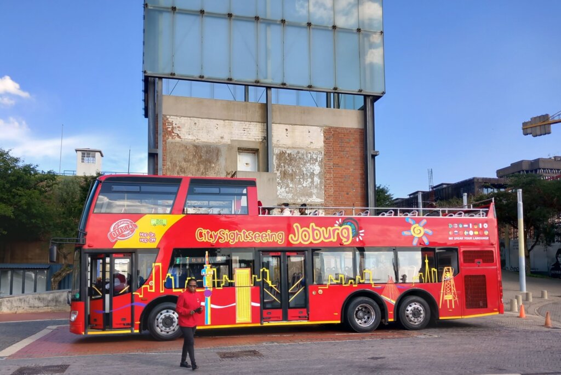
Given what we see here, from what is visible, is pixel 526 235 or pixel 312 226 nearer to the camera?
pixel 312 226

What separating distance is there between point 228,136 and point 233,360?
1330 cm

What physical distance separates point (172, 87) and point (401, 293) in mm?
12905

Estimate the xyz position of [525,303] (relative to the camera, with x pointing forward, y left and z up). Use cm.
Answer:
(2242, -1024, -483)

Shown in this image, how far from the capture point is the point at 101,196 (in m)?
12.9

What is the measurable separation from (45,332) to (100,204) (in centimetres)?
530

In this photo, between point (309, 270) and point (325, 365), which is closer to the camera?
point (325, 365)

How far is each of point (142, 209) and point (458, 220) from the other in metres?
8.80

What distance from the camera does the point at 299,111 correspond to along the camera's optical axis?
23484 millimetres

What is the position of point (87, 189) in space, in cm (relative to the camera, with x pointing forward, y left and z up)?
(3866, 1391, -16)

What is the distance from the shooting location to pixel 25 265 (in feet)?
109

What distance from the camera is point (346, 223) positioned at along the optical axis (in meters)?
14.5

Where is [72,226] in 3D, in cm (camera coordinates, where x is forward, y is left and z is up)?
(4231, 1639, -307)

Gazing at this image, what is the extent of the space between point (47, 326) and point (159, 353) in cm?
793

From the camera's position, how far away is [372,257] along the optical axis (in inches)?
575

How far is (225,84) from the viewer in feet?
75.3

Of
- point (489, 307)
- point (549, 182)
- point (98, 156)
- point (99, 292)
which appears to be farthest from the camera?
point (98, 156)

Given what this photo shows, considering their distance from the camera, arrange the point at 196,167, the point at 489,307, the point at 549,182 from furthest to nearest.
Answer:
the point at 549,182, the point at 196,167, the point at 489,307

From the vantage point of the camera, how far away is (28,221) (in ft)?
141

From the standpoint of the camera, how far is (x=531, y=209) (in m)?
42.2

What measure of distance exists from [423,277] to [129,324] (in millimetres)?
7885

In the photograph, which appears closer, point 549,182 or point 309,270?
point 309,270

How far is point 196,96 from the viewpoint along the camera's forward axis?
2239 cm
